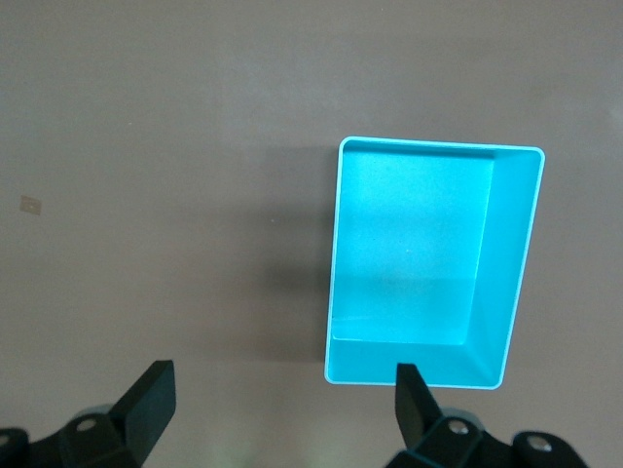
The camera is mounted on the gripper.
<question>Aligning with the turquoise bin at 435,216. Lateral correction? Vertical correction?
A) left 19.3 cm, up 4.2 cm B) right 19.3 cm, up 4.2 cm C) right 19.3 cm, down 4.2 cm D) left 19.3 cm, down 4.2 cm</question>
<answer>B</answer>
<question>20 cm forward along the gripper axis — would that still leave it short of the turquoise bin at 435,216?
A) Yes B) No</question>
<answer>A</answer>
